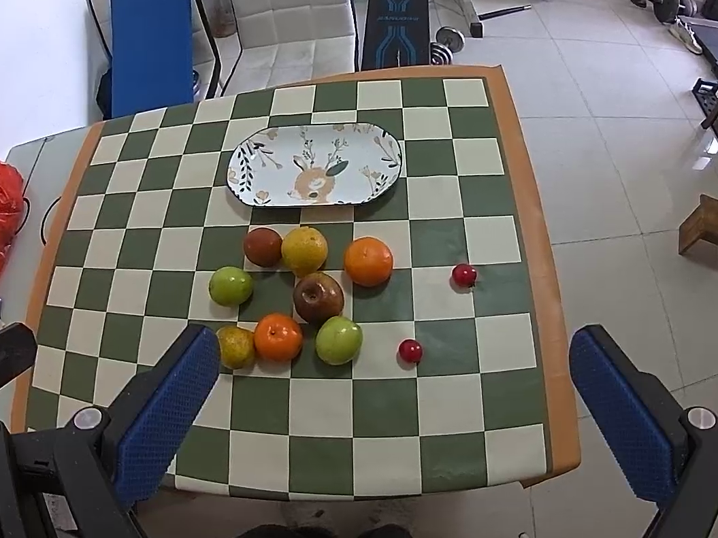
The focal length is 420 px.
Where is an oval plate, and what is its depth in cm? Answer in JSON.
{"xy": [320, 164], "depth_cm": 67.0}
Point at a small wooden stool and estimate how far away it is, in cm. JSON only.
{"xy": [716, 222], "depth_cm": 118.2}
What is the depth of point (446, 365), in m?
0.509
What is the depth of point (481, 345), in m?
0.521
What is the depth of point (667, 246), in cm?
137.8
